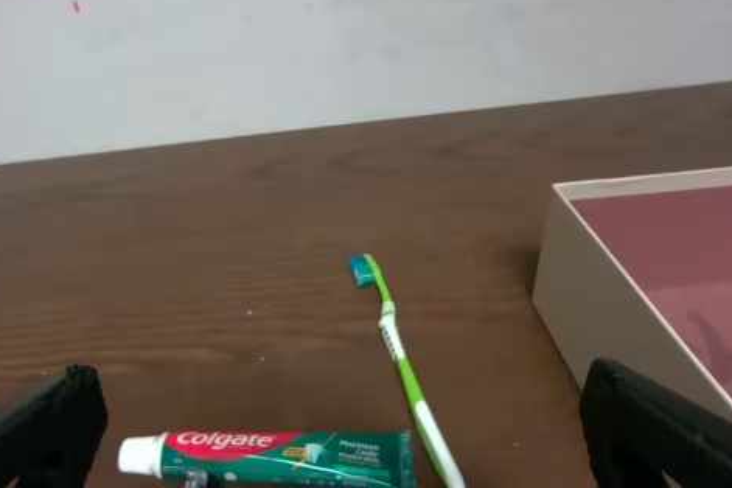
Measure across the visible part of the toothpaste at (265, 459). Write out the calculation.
True size ≈ 14.8 cm
Edge pixels: (118, 459), (411, 459)
Size in the image = 411 - 118 = 293 px
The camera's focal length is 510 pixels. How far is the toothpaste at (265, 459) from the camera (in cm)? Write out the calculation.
Depth = focal length * true size / size in the image = 510 * 14.8 / 293 = 25.8 cm
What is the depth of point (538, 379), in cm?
29.2
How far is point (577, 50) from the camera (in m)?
0.605
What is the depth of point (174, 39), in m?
0.556
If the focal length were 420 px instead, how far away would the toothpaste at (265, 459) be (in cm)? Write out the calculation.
Depth = focal length * true size / size in the image = 420 * 14.8 / 293 = 21.2 cm
